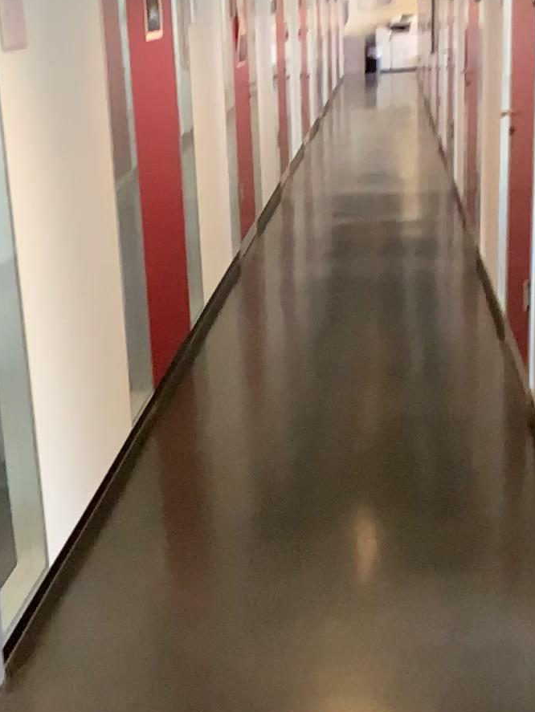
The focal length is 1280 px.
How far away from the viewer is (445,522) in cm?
405

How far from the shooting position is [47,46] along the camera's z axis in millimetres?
3848

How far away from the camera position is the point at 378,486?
4.37 meters

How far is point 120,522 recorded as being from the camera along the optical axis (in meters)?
4.12

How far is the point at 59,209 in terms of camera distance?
153 inches

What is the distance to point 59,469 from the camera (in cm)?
380
